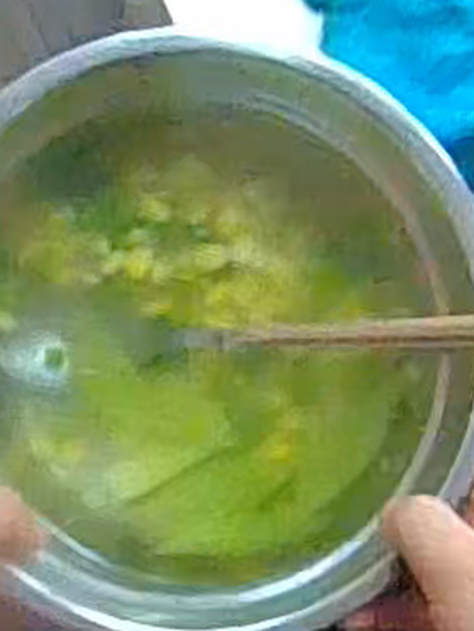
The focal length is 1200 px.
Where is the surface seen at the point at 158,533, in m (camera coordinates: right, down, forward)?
(-0.030, 0.085, 0.460)

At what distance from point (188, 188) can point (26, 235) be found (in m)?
0.07

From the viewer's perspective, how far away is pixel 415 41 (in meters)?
0.56

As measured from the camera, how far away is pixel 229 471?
463mm

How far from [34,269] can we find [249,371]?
0.09 m

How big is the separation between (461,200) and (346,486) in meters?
0.11

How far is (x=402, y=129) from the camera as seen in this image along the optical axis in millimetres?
431

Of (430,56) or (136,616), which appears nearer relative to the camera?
(136,616)

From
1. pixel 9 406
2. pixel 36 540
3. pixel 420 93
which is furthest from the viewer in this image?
pixel 420 93

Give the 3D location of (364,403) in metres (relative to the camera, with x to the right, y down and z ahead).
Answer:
(0.048, 0.033, 0.455)

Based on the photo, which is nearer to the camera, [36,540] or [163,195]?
[36,540]

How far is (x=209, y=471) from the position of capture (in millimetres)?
463

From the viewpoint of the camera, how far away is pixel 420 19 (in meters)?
0.55

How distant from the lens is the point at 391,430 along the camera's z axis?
1.485 ft

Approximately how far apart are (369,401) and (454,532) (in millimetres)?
77

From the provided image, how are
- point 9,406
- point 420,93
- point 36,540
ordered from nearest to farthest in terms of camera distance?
1. point 36,540
2. point 9,406
3. point 420,93

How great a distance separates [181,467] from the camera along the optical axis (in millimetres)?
463

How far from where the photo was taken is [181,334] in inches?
18.24

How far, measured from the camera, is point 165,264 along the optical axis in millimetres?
465

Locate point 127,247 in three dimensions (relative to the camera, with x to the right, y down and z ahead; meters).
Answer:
(-0.042, -0.026, 0.464)

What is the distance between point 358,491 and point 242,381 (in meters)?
0.06

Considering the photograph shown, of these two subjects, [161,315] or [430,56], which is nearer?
[161,315]

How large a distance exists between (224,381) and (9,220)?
10.3 centimetres
